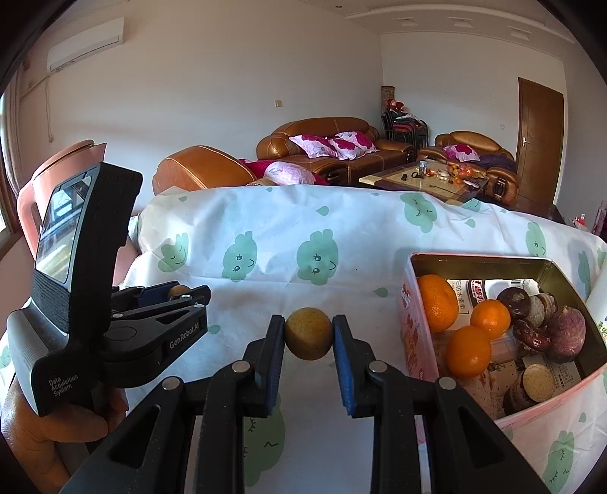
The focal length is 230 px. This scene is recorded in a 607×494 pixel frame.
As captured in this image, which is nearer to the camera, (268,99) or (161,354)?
(161,354)

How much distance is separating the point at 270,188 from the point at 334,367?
0.23 m

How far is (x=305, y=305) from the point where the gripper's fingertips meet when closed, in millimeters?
80

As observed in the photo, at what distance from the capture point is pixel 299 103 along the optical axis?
98.19 inches

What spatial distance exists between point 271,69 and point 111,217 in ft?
9.78

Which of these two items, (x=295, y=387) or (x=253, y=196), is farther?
(x=253, y=196)

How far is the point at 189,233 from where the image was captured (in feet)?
0.90

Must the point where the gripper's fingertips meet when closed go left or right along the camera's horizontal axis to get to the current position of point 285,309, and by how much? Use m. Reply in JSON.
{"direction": "left", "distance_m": 0.020}

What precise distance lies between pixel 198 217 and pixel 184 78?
233.3 cm

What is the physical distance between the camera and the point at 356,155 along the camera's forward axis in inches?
94.47

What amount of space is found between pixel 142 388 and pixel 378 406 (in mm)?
183

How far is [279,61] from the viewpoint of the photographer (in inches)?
79.92

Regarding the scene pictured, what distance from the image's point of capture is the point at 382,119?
3492mm

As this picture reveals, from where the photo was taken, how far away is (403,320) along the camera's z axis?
0.570 feet

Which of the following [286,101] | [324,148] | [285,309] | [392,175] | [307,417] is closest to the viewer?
[307,417]

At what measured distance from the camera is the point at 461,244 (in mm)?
206

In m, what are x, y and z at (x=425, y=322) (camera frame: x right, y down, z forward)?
(0.072, 0.037, 0.125)

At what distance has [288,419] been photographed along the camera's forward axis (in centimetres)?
12.6

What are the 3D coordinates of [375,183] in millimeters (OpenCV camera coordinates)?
(475, -542, 1504)

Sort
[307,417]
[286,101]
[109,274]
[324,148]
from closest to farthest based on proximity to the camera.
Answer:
[109,274] < [307,417] < [324,148] < [286,101]

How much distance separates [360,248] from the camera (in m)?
0.24

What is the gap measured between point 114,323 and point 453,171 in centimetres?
221.1

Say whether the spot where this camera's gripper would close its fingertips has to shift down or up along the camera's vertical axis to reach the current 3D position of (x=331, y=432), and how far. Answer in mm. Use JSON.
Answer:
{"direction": "down", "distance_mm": 70}

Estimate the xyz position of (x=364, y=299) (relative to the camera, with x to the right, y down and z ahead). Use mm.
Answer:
(54, 35, 209)

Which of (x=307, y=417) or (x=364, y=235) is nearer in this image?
(x=307, y=417)

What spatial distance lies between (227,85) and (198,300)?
2.60m

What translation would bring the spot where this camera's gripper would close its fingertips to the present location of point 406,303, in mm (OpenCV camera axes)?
(77, -4, 39)
